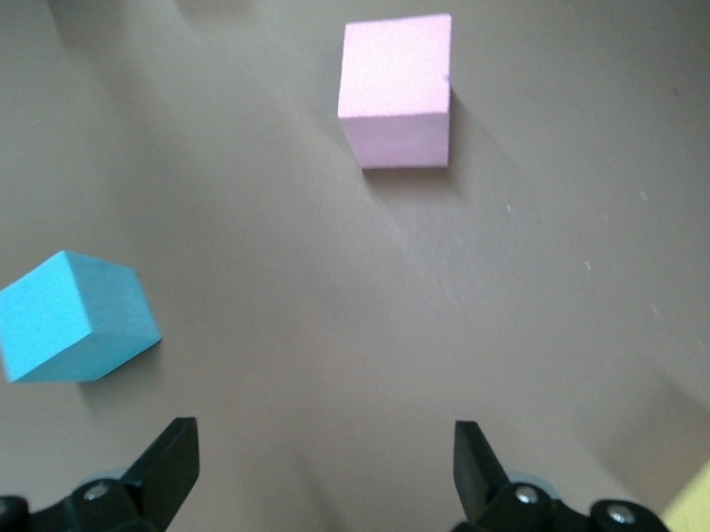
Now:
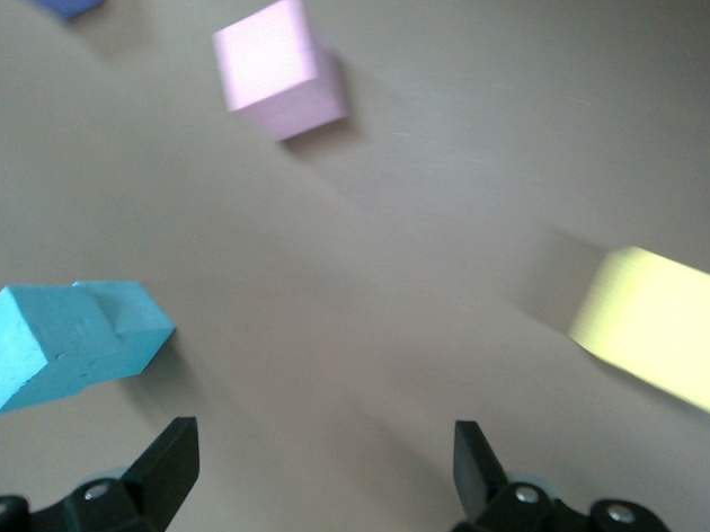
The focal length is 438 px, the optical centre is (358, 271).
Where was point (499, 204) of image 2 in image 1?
[605, 325]
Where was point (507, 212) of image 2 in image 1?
[612, 337]
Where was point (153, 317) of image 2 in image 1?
[140, 319]
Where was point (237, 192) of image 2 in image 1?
[291, 207]
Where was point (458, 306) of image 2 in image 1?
[522, 429]
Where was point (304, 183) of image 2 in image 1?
[376, 224]
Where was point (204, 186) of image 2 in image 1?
[254, 188]
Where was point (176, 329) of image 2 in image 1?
[161, 340]
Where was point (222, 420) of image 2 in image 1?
hidden
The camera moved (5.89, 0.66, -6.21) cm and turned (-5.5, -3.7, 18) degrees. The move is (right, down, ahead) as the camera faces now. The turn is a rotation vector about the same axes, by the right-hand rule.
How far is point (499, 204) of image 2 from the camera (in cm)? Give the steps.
In image 1: (605, 325)
Lens distortion: small
Without the rotation = (605, 325) rotated by (5.5, 3.7, -18) degrees = (642, 198)
Shift in x = 642 - 499 = 143 px
Pixels from centre = 642 - 358 = 284 px
Depth = (focal length × move right - pixels from centre × move ahead) / shift = (438 × 5.89 - 284 × (-6.21)) / 143 = (2579.82 - (-1763.64)) / 143 = 4343.46 / 143 = 30.4 cm
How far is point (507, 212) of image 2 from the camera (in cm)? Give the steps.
In image 1: (612, 337)
Lens distortion: small
Without the rotation = (612, 337) rotated by (5.5, 3.7, -18) degrees = (652, 208)
Shift in x = 652 - 507 = 145 px
Pixels from centre = 652 - 358 = 294 px
Depth = (focal length × move right - pixels from centre × move ahead) / shift = (438 × 5.89 - 294 × (-6.21)) / 145 = (2579.82 - (-1825.74)) / 145 = 4405.56 / 145 = 30.4 cm
